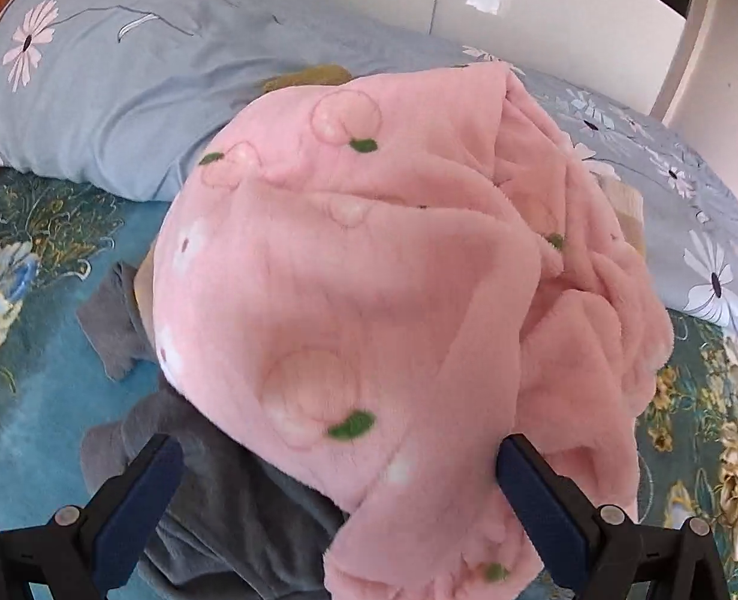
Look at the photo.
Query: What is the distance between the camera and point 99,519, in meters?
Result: Depth: 0.053 meters.
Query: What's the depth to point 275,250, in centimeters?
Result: It's 11.6 centimeters away.
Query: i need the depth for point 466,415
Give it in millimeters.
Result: About 107 millimeters from the camera.
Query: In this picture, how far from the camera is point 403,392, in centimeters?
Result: About 11.0 centimeters.
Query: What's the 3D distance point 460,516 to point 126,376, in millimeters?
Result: I'd say 276 millimeters.
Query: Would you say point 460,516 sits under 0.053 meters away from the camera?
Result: No
